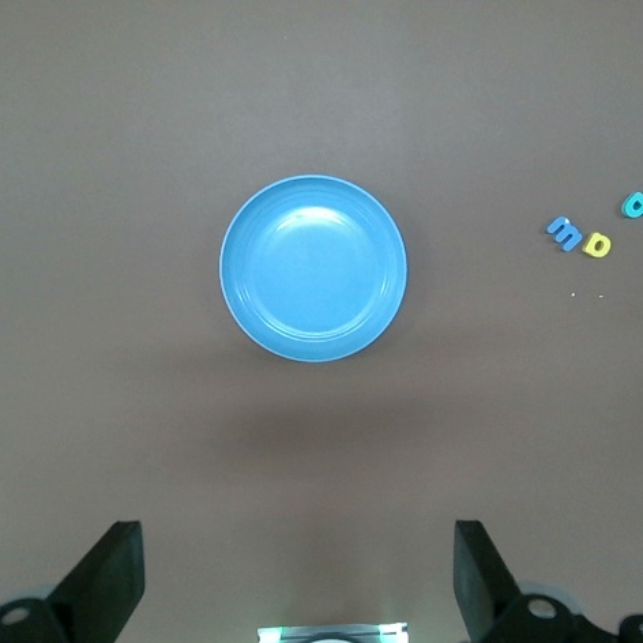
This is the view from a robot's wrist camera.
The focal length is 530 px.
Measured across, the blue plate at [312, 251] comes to twenty centimetres.
